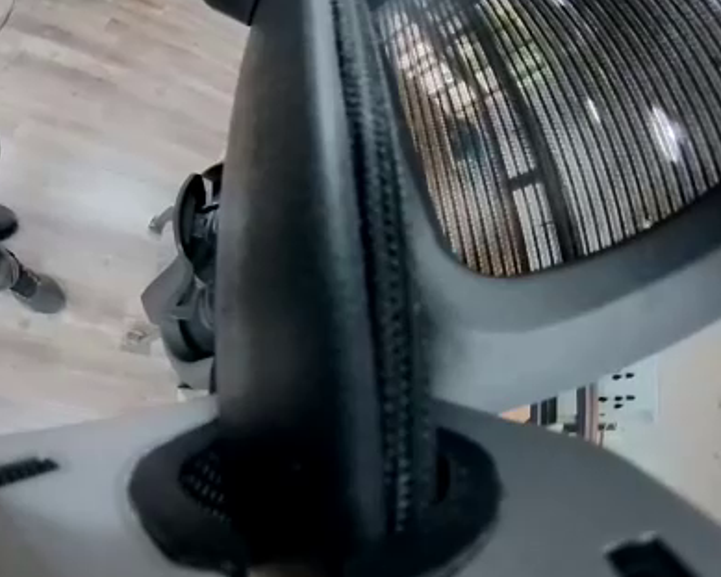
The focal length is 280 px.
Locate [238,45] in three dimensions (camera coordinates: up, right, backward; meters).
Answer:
(1.409, -0.693, -1.167)

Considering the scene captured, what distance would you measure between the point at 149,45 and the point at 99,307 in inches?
48.15

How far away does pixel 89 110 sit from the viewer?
634 millimetres

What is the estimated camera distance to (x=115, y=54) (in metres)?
0.675

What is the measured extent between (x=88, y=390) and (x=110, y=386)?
7.3 centimetres

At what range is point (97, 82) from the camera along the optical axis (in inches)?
25.11

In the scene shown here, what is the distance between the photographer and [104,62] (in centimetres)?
64.5

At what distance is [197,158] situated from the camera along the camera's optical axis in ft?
3.216

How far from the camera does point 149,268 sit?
81.6 centimetres

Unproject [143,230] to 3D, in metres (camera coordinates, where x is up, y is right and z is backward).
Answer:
(0.185, -0.769, -0.809)

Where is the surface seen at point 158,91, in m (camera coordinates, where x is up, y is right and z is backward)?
(0.840, -0.874, -0.846)

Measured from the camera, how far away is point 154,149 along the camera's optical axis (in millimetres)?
844

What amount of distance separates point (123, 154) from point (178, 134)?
0.263 meters

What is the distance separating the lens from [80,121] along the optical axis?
61.3cm

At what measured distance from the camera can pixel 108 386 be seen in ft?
2.206
